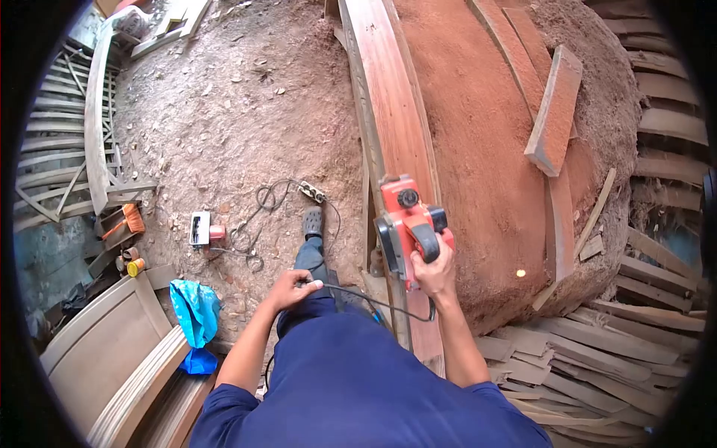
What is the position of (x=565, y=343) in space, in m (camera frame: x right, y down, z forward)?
(1.499, 0.903, 1.055)

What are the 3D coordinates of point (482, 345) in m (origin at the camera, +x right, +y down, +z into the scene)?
(0.720, 0.757, 1.160)

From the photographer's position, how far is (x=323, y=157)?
126.7 cm

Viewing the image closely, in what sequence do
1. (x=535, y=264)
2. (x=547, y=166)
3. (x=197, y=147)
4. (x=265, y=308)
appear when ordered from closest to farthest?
(x=265, y=308)
(x=547, y=166)
(x=535, y=264)
(x=197, y=147)

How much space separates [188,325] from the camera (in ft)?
3.287

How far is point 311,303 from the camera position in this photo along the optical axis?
1.925ft

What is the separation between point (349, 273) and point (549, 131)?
4.129 ft

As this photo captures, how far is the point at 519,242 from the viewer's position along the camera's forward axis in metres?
0.720

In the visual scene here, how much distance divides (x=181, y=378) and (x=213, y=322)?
1.724 feet

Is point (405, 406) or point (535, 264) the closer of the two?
point (405, 406)

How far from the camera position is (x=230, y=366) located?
0.315 meters

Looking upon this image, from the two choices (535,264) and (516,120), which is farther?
(535,264)

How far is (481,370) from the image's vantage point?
0.348m

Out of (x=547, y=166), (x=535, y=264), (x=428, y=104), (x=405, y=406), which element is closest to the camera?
(x=405, y=406)

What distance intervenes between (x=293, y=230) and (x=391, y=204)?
39.03 inches

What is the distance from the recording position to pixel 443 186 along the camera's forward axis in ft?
2.462

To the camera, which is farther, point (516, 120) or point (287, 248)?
point (287, 248)

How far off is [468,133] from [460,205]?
248 mm

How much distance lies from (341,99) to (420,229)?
102.8cm

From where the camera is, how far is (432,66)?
2.046ft

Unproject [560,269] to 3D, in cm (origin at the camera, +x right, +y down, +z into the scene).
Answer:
(74.7, 17.5, 64.3)

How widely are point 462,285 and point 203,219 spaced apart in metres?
1.451

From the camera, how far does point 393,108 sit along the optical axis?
0.505 metres
